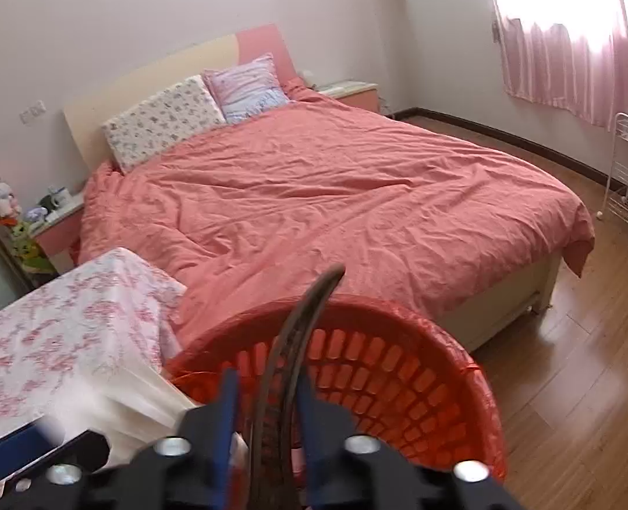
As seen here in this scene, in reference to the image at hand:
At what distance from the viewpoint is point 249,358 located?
1.065ft

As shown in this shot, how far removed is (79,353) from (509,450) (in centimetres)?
96.2

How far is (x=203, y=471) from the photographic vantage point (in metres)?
0.066

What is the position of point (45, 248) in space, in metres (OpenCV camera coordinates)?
(-1.559, -0.074, 1.677)

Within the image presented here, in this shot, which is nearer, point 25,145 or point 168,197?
point 168,197

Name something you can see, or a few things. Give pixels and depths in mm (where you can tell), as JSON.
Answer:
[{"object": "dark brown curved peel-like scrap", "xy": [289, 392]}, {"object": "wooden floor", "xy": [588, 386]}, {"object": "pink floral cloth", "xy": [24, 351], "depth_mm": 321}, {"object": "salmon duvet", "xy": [327, 199], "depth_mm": 988}, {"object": "orange slotted trash basket", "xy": [415, 368], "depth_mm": 282}]

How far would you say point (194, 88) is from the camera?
1879mm

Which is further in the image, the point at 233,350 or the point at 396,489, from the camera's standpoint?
the point at 233,350

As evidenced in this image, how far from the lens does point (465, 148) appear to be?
109.8 centimetres

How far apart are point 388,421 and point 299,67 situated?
2490mm

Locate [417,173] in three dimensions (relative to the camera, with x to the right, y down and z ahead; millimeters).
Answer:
(306, -242, 1011)

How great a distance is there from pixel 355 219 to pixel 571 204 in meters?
0.625

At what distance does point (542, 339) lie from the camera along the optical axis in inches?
38.34

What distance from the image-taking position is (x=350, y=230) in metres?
0.810

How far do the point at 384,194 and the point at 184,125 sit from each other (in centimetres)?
142.4

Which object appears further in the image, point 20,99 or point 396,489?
point 20,99

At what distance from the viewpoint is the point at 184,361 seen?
0.281 m

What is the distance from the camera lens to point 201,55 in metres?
1.918
